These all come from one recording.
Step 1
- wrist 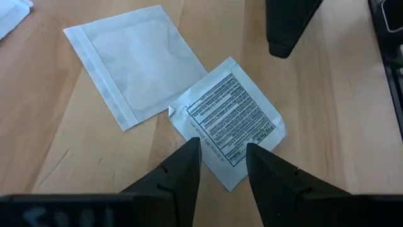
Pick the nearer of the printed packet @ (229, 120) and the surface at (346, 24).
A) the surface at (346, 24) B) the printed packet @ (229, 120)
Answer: B
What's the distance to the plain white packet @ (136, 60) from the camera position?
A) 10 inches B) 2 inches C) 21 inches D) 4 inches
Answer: D
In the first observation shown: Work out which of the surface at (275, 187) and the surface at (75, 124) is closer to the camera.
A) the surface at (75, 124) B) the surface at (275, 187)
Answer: B
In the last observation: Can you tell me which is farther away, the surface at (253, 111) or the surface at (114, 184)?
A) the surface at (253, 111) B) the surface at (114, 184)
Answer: A
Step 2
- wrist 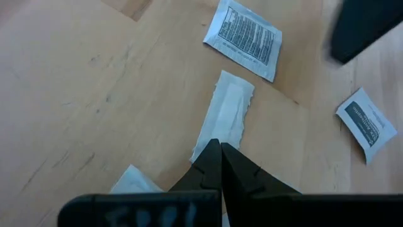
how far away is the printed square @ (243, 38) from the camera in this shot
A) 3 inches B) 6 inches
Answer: B
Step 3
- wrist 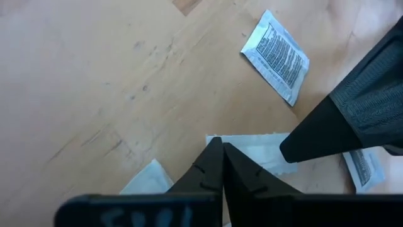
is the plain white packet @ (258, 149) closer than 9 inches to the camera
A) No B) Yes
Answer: B
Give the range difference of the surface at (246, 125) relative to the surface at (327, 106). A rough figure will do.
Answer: 1 inch
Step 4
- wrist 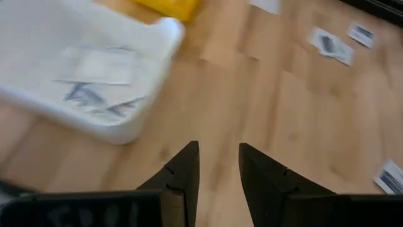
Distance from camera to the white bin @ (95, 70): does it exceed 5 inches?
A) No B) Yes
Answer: B
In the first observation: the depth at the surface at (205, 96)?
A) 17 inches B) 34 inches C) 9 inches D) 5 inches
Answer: D
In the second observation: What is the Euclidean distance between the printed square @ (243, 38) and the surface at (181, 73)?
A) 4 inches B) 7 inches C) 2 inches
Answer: C
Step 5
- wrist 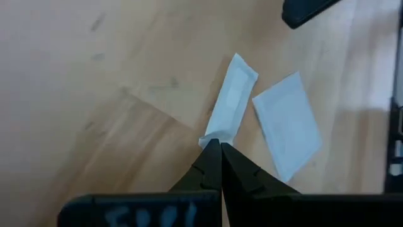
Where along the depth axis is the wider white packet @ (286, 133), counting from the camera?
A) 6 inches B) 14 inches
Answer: A
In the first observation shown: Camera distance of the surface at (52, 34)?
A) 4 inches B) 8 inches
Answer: A
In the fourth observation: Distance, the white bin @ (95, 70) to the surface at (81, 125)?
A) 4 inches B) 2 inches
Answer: A
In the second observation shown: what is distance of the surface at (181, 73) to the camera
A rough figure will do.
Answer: 5 inches
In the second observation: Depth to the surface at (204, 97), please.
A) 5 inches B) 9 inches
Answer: A
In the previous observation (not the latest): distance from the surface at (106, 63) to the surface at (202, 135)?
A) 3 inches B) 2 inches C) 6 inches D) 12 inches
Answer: C
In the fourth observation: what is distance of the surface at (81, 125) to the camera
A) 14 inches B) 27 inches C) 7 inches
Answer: C
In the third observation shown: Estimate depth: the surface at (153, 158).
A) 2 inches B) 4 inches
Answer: B
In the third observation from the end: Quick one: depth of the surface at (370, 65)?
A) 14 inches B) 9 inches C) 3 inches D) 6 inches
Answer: C
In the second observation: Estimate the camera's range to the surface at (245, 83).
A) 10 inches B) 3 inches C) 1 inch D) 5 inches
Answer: D
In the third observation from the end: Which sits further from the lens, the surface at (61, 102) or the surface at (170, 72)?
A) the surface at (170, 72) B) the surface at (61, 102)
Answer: A
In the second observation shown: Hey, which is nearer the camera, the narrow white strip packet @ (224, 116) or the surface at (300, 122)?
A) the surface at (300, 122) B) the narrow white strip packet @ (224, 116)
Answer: B
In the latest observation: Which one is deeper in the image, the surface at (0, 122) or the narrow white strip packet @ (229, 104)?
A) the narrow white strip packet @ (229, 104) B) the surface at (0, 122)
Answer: A
